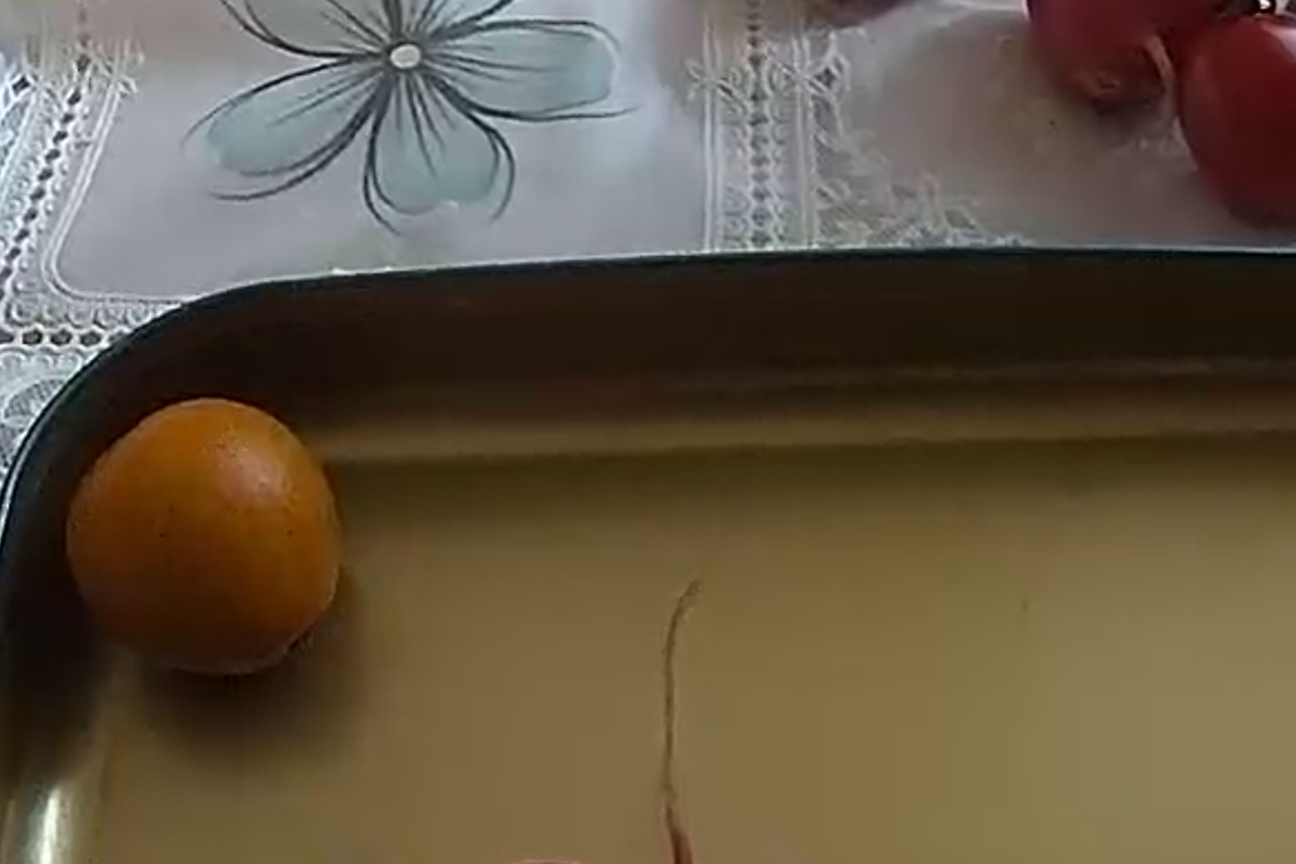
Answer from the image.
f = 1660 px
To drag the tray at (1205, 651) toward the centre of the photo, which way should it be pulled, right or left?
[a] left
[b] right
a
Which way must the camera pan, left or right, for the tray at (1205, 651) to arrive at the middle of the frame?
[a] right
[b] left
a
